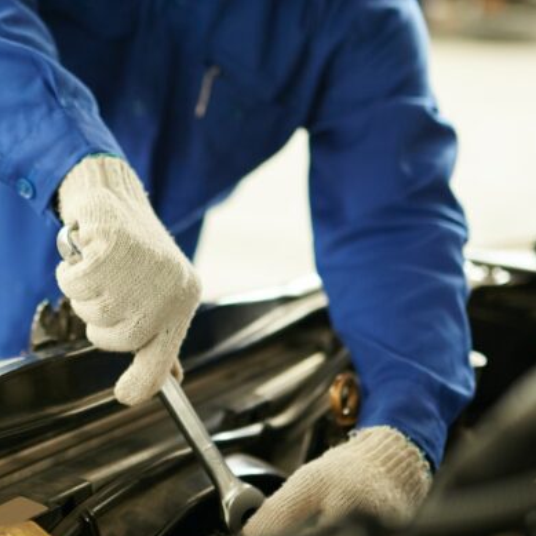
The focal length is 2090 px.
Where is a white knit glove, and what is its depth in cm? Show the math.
Pixel: (124, 272)
Edge pixels: (91, 159), (160, 387)
Size in the image = √((160 - 91)² + (387 - 159)²) = 238 px
Physical size ≈ 20.1 cm
Depth = focal length × physical size / size in the image = 2090 × 20.1 / 238 = 176.5 cm
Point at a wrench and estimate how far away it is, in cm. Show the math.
Pixel: (194, 430)
Edge pixels: (64, 230), (248, 516)
Size in the image = √((248 - 64)² + (516 - 230)²) = 340 px
Physical size ≈ 28.9 cm
Depth = focal length × physical size / size in the image = 2090 × 28.9 / 340 = 177.7 cm
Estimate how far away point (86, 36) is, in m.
2.174
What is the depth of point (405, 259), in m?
1.983
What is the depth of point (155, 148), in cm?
217.4
